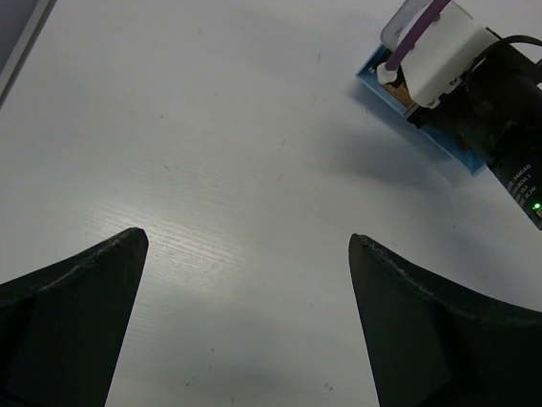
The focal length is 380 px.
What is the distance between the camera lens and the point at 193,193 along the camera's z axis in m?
0.377

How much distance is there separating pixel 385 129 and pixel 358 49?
106 mm

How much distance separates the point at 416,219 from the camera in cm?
41.8

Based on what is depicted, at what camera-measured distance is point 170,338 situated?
344 millimetres

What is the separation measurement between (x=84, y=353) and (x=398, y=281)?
8.6cm

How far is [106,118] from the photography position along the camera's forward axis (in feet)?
1.234

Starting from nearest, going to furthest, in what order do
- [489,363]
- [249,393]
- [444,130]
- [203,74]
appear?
[489,363] < [444,130] < [249,393] < [203,74]

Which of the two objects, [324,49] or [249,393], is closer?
[249,393]

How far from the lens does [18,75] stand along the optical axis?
1.212ft

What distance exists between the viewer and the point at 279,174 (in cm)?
39.8

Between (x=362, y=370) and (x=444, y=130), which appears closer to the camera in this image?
(x=444, y=130)

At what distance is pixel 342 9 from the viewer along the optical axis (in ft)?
1.510

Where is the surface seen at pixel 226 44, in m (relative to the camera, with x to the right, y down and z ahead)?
(-0.050, -0.180, 0.420)

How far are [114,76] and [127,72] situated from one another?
0.015m

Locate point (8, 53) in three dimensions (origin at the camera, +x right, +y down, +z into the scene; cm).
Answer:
(-28.5, -16.2, 39.1)

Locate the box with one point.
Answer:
[375,78]

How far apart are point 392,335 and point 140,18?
427 mm

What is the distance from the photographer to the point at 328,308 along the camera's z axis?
379mm
